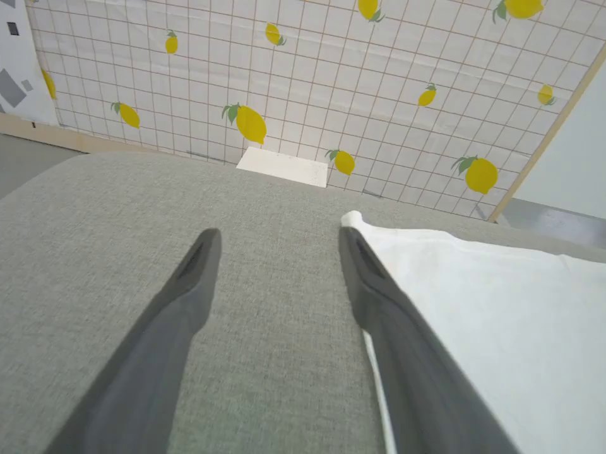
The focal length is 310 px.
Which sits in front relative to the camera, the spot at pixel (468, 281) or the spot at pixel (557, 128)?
the spot at pixel (468, 281)
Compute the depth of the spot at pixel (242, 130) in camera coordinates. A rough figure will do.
79 centimeters
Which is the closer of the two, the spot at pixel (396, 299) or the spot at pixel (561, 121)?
the spot at pixel (396, 299)
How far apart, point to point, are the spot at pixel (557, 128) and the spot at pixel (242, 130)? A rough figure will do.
72 centimeters
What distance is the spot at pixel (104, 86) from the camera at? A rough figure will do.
74 centimeters
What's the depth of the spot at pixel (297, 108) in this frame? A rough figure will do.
74 centimeters
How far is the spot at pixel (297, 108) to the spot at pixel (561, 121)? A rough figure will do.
58 centimeters
